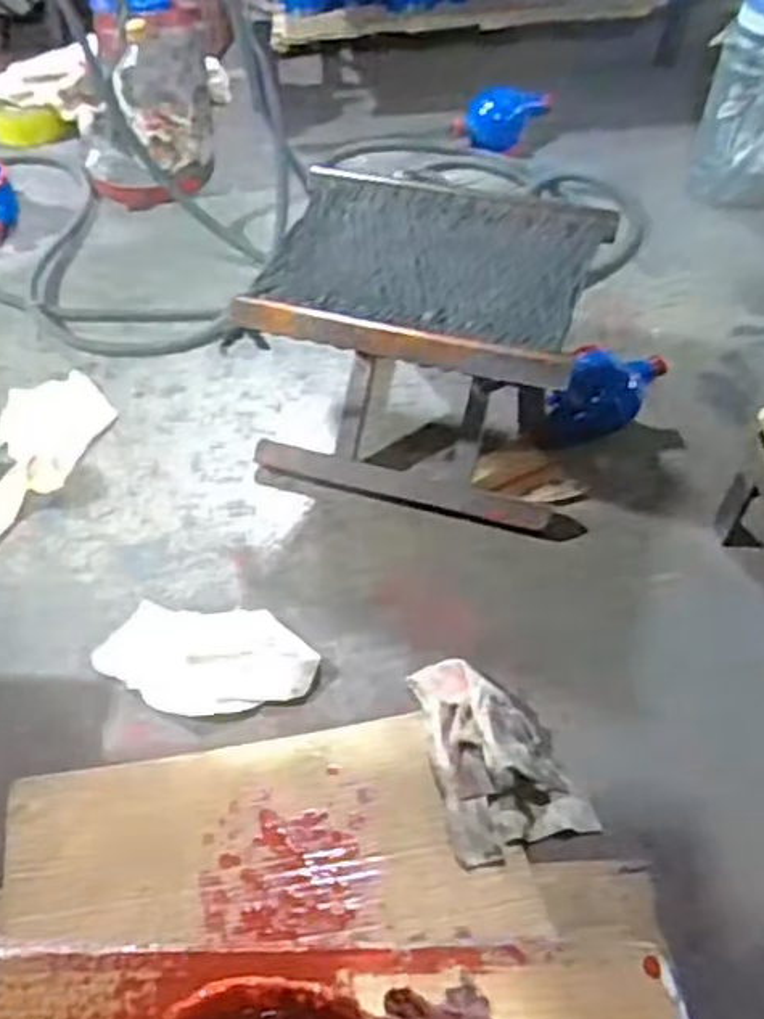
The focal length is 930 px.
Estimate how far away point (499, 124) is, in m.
1.40
